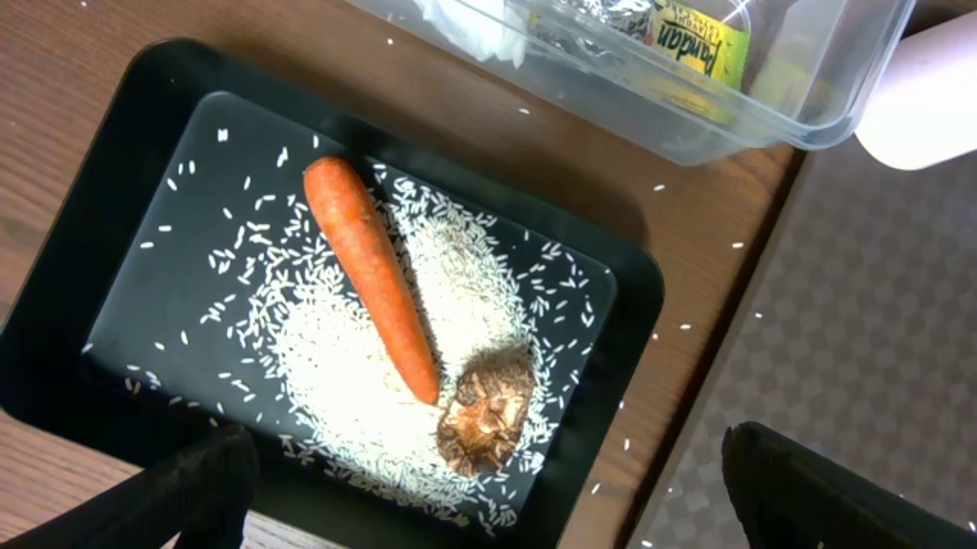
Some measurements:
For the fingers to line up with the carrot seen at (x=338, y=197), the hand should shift 0.073 m left.
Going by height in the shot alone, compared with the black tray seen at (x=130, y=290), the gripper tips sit lower.
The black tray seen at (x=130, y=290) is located 0.247 m from the end effector's fingertips.
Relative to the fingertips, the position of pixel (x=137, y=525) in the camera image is lower.
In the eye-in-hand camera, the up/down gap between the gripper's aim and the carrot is 0.001 m up.
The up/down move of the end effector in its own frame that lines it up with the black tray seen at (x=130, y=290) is 0.047 m down.
